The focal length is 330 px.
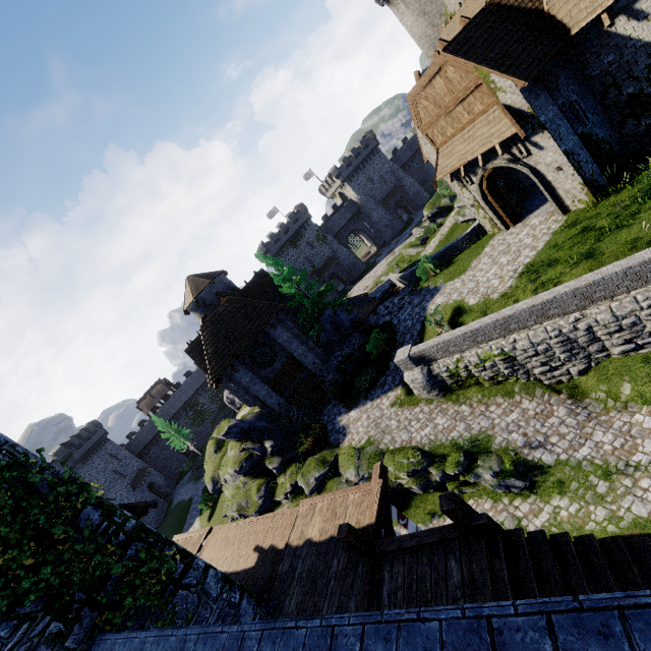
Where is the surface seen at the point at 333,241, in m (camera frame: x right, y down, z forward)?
(1.45, -15.99, 62.03)

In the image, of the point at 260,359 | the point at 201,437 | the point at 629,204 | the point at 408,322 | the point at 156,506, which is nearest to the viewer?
the point at 156,506

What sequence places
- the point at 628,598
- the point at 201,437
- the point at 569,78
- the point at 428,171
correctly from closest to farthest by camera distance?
the point at 628,598 < the point at 569,78 < the point at 201,437 < the point at 428,171

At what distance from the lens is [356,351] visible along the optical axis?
2405 centimetres

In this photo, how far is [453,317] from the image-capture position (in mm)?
17344

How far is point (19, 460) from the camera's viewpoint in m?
7.57

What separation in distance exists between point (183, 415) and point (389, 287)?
49812mm

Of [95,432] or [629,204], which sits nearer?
[629,204]

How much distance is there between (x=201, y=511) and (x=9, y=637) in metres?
33.8

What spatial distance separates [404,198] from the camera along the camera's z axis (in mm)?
65000

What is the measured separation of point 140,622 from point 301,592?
3.94m

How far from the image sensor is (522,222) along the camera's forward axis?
18.0 m

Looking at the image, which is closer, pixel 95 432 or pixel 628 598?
pixel 628 598

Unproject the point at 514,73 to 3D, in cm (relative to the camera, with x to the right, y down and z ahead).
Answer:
(725, -967, 1250)

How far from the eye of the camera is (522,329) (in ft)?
44.7

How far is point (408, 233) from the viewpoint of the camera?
55594mm

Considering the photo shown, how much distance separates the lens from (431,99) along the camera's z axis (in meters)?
15.6

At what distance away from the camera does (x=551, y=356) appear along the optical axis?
13281 millimetres

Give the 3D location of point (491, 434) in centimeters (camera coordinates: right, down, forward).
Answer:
(724, 476, 1418)

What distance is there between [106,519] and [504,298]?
16.4m

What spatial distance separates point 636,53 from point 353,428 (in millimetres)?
20638

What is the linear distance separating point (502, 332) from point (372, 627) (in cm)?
1375

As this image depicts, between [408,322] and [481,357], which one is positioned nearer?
[481,357]
